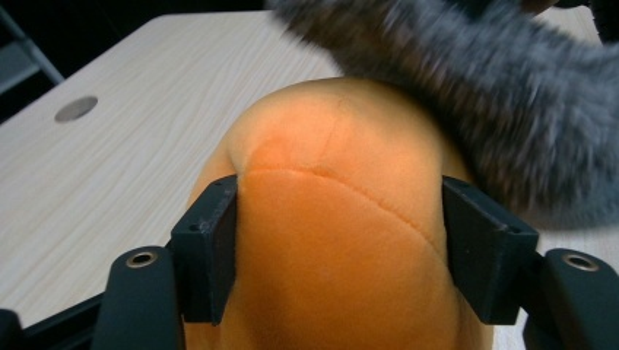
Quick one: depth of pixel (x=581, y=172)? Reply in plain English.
3.6 in.
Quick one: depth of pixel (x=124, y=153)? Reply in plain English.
11.5 in.
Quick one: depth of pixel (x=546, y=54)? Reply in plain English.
3.7 in.
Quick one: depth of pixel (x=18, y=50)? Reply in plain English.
62.3 in.
